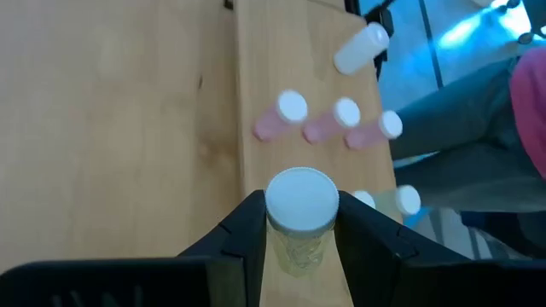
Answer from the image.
The z-distance from the camera to point (274, 67) is thirty centimetres.
The image puts point (69, 278) at a depth of three centimetres.
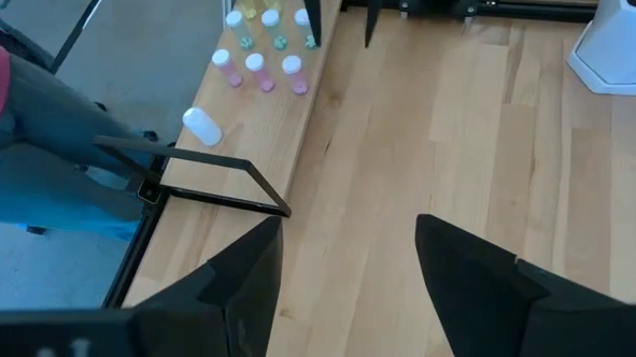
The z-distance from the camera to point (79, 5) is two hundred twenty-four centimetres.
The image puts point (531, 106) at a depth of fifty centimetres.
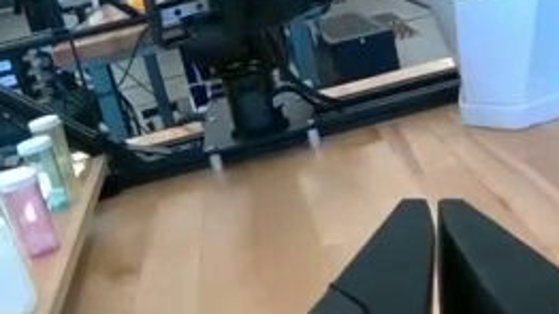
The z-distance from the camera to point (190, 182) is seventy-two centimetres.
The image puts point (357, 142) at a depth of seventy-one centimetres.
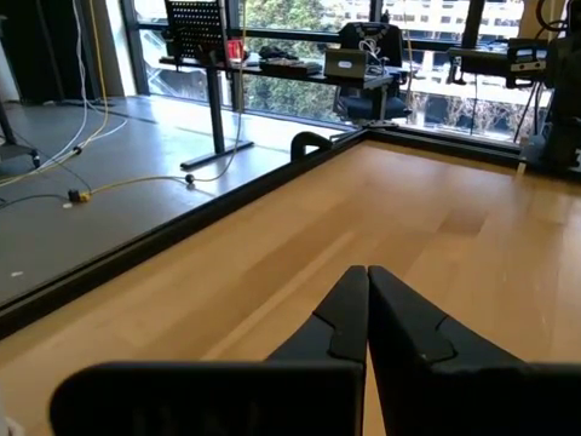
The z-distance from the camera to point (333, 63) is one hundred ninety-eight centimetres.
The image puts point (281, 52) at a depth of two hundred sixty-seven centimetres.
